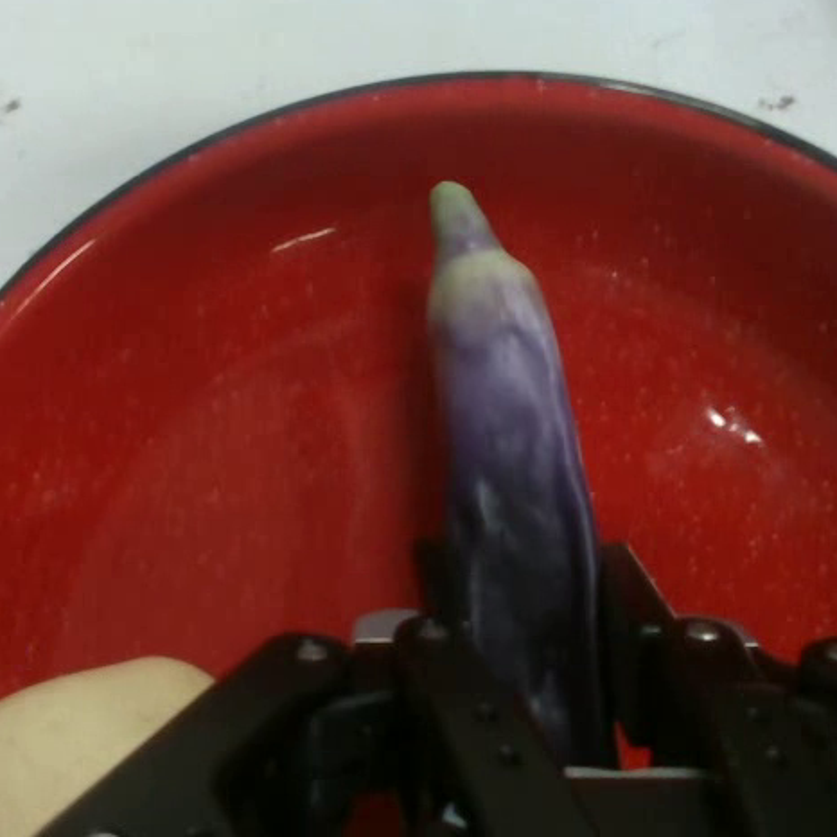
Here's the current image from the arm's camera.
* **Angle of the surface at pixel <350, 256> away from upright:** 67°
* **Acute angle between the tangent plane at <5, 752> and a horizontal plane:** 19°
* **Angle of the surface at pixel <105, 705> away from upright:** 45°
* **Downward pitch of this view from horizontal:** 74°
